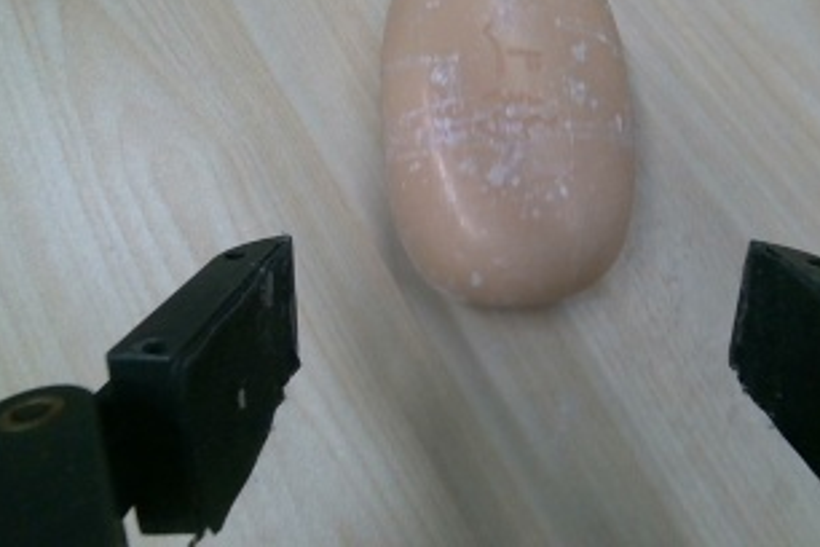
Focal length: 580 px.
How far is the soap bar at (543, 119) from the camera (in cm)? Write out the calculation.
True size ~ 5.6 cm
Edges: (384, 119), (633, 119)
Size in pixels = 633 - 384 = 249 px
Depth = focal length * true size / size in pixels = 580 * 5.6 / 249 = 13.0 cm
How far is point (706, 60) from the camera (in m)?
0.16
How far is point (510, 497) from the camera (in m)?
0.14
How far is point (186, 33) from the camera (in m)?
0.15
